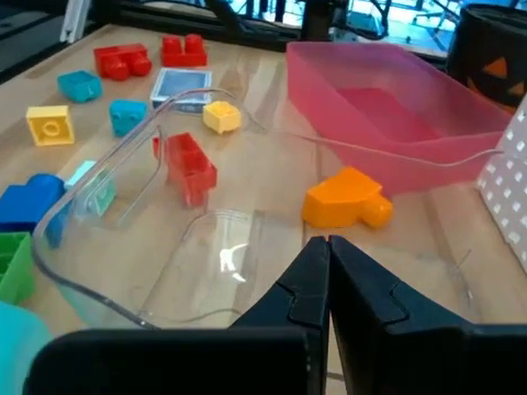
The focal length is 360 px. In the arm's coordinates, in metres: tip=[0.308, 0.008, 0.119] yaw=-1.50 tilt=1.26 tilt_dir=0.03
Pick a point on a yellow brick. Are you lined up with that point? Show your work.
Yellow brick: pixel (49, 121)
Where the gripper would land if lowered vertically: below the image
Error right in the image ≈ -0.235 m
Error up in the image ≈ 0.229 m
Image right, in the arm's axes = (cos(yaw), sin(yaw)) = (cos(-1.50), sin(-1.50)) = (0.071, -0.997)
Image up, in the arm's axes = (-sin(yaw), cos(yaw)) = (0.997, 0.071)
Move = error right * image right + error up * image up = -0.235 * (0.071, -0.997) + 0.229 * (0.997, 0.071) = (0.212, 0.251) m
Target = tip + move = (0.308, 0.008) + (0.212, 0.251) = (0.520, 0.259) m
Distance to move = sqrt(0.212^2 + 0.251^2) = 0.329 m
Lined up (within 0.02 m)? 0.329 >= 0.02, so no
